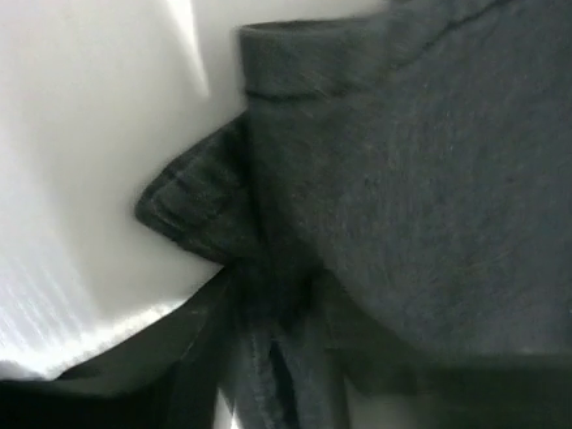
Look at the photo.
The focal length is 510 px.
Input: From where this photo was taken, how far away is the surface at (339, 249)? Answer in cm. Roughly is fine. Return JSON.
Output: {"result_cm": 16}
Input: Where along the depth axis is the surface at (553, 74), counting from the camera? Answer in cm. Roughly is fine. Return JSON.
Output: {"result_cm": 17}
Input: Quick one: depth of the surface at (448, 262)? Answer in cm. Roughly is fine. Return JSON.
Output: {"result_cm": 18}
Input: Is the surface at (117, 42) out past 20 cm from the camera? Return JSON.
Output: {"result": false}
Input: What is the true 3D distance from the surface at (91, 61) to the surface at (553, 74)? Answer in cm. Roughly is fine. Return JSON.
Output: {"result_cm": 15}
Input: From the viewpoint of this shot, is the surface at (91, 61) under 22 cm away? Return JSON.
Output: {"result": true}
